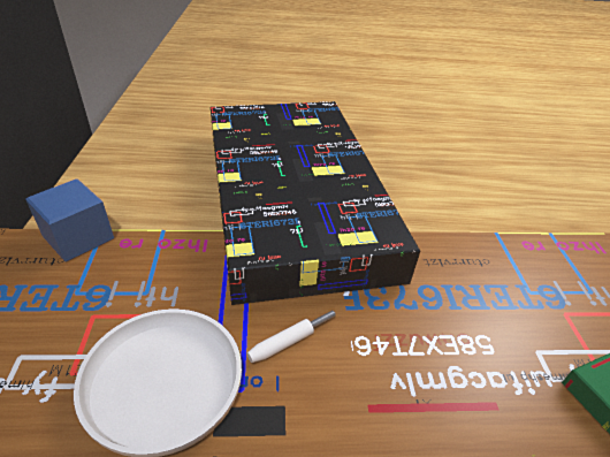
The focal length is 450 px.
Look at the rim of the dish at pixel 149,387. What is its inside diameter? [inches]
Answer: 3 inches.
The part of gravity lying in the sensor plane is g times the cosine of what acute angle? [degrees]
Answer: 40°.
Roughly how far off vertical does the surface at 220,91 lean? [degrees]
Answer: 90°.
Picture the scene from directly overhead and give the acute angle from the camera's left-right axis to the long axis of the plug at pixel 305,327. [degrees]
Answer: 35°.
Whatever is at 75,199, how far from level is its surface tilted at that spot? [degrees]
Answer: 0°.
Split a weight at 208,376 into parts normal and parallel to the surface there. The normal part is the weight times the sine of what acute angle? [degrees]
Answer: 90°.
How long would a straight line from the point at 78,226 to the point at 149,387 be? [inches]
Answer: 5 inches.
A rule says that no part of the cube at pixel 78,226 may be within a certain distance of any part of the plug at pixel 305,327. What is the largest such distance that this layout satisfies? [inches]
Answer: 5 inches.
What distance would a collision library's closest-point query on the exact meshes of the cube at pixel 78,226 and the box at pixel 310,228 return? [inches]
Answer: 3 inches.
